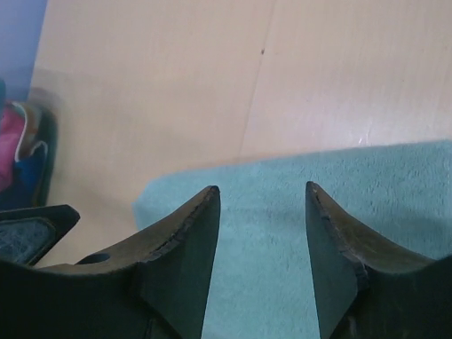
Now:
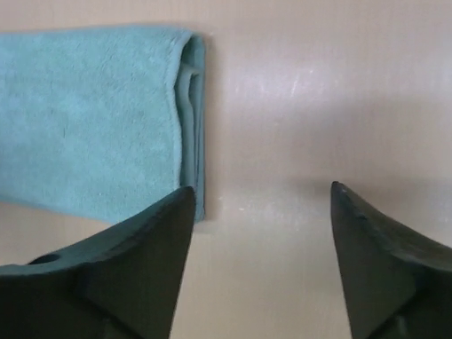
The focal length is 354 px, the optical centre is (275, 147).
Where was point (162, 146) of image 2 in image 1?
hidden
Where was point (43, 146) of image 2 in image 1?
hidden
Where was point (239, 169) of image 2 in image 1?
hidden
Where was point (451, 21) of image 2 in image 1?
out of view
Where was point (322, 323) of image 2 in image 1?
out of view
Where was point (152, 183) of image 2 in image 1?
hidden
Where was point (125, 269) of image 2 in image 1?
on the gripper
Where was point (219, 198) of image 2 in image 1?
out of view
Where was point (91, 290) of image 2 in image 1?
on the gripper
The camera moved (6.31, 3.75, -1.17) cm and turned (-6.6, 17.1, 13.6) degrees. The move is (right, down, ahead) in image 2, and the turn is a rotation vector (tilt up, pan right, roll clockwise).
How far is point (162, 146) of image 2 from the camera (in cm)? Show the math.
In image 1: hidden, so can't triangulate
Estimated depth ≈ 22.4 cm
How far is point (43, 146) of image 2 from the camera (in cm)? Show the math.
In image 1: hidden, so can't triangulate
Estimated depth ≈ 27.2 cm
